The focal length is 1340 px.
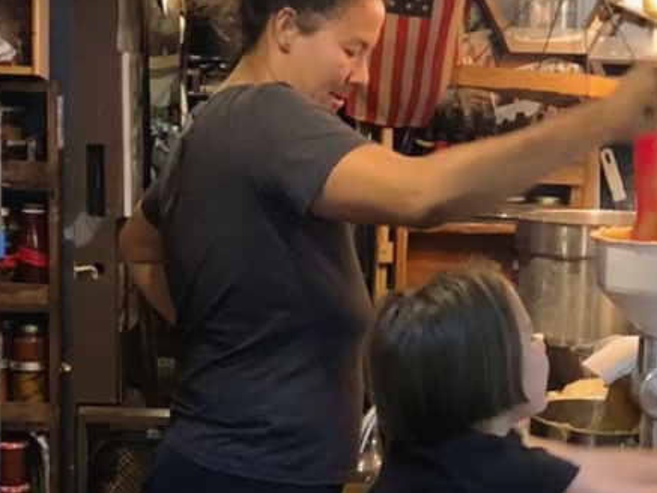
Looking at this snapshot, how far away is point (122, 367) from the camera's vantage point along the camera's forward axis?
450 cm

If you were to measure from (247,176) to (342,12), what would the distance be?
0.32m

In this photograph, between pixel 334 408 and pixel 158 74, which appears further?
pixel 158 74

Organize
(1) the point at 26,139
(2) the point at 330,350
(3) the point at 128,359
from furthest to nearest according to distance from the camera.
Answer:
1. (3) the point at 128,359
2. (1) the point at 26,139
3. (2) the point at 330,350

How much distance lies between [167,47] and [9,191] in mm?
1220

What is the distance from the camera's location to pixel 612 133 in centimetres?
149

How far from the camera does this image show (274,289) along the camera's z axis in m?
1.89

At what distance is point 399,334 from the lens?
1739 mm

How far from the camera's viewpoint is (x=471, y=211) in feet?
5.21

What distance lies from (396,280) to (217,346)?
249cm

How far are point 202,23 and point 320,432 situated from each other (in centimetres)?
342

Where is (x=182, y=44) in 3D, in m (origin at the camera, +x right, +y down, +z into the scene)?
(-0.55, -0.76, 5.04)

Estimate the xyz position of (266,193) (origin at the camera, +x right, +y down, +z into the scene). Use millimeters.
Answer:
(-85, -73, 1843)

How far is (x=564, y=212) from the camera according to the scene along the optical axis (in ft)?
10.6

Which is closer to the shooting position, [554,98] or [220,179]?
[220,179]

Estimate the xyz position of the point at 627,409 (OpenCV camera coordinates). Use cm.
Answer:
(54, 30, 244)

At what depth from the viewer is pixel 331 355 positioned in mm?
1938

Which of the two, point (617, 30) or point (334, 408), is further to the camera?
point (617, 30)

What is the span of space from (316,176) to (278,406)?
366mm

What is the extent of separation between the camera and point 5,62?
3.72m

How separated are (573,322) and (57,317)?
4.80ft

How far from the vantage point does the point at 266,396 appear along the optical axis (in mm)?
1910

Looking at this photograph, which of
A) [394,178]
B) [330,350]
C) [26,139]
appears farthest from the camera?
[26,139]
